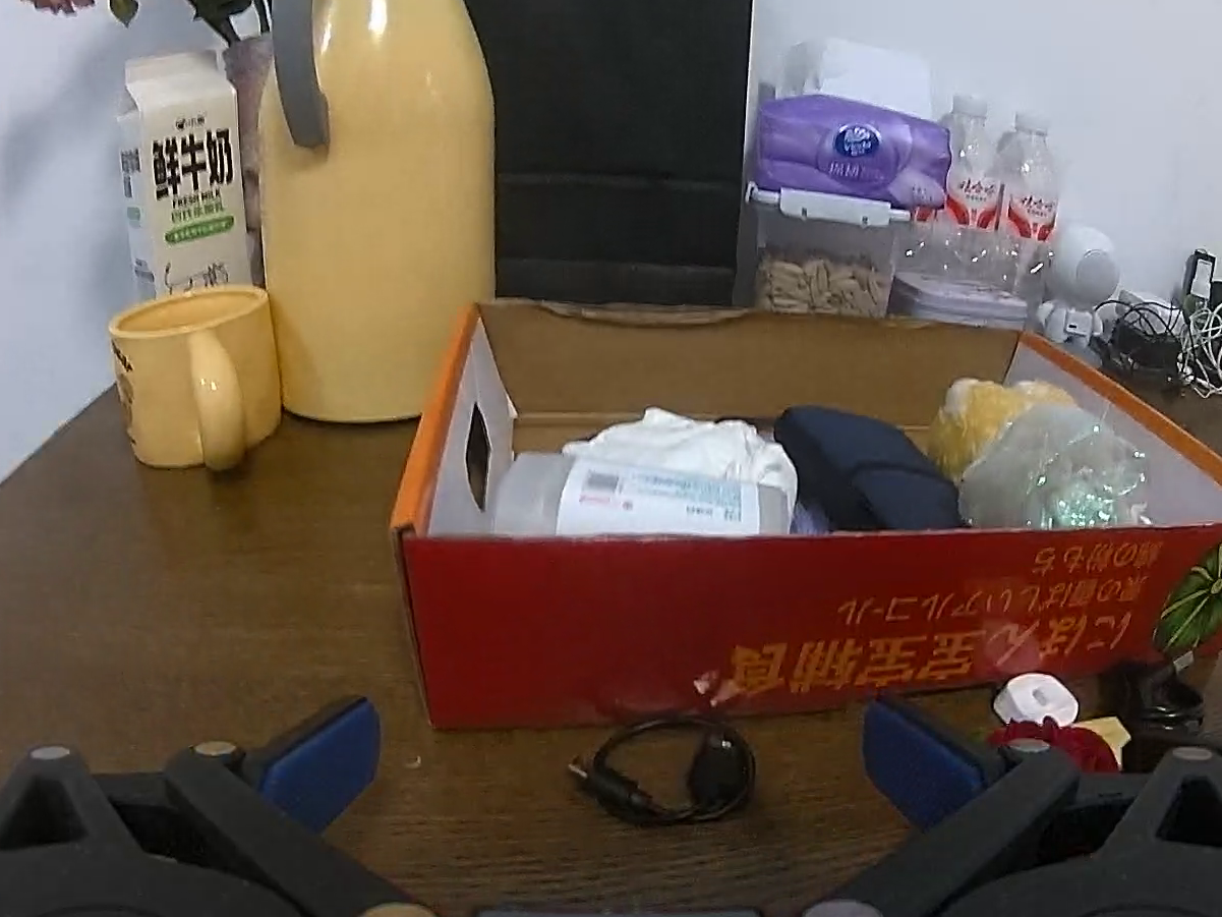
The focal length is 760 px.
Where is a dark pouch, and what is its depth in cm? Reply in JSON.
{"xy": [862, 470], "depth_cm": 28.3}
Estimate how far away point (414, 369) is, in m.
0.404
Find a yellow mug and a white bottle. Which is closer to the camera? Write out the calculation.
Yellow mug: pixel (195, 359), depth ≈ 31.6 cm
White bottle: pixel (545, 493), depth ≈ 21.3 cm
Comparison: 21.3 < 31.6
Closer to the camera: white bottle
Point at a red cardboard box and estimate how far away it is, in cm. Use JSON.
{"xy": [545, 631], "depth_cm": 19.9}
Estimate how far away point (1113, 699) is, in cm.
23.3
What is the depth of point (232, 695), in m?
0.225
